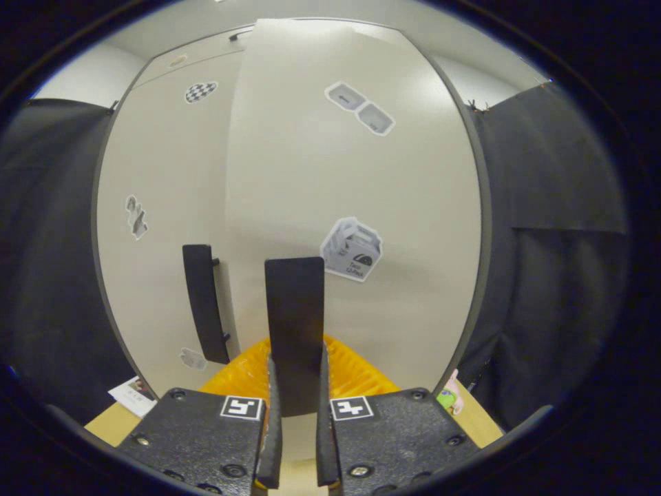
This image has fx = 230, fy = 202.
Measured from the camera, pixel (367, 129) is 0.182 m away.
Seen from the camera, pixel (301, 327) lies at a depth of 0.125 m.
From where the picture was taken, pixel (449, 253) is about 0.211 m away.
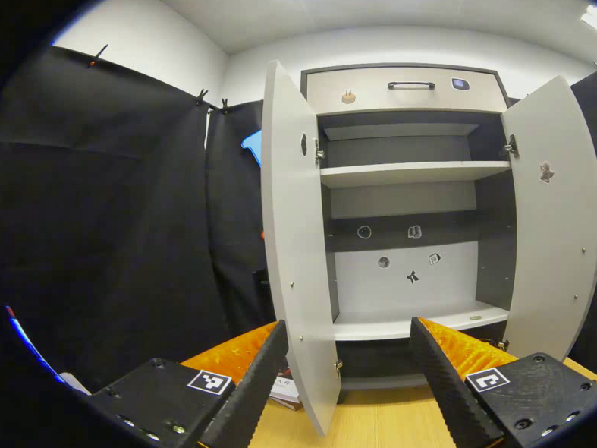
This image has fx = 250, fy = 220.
Measured from the camera, pixel (450, 208) is 0.661 m away.
Seen from the camera, pixel (328, 132) lies at a depth of 0.626 m.
From where the picture was taken, pixel (171, 218) is about 0.848 m away.
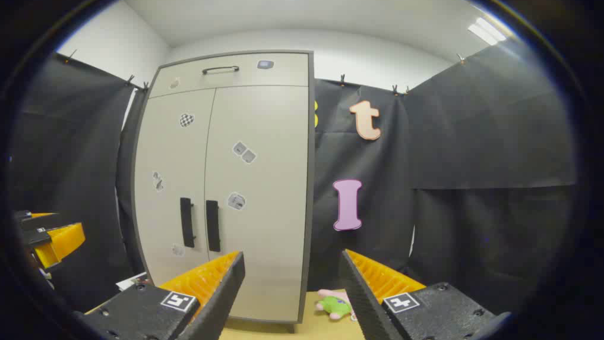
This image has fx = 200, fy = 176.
Measured from the camera, pixel (367, 301) is 0.073 m away.
Seen from the camera, pixel (293, 145) lies at a depth of 0.451 m.
From where the picture was taken, pixel (347, 239) is about 1.001 m away.
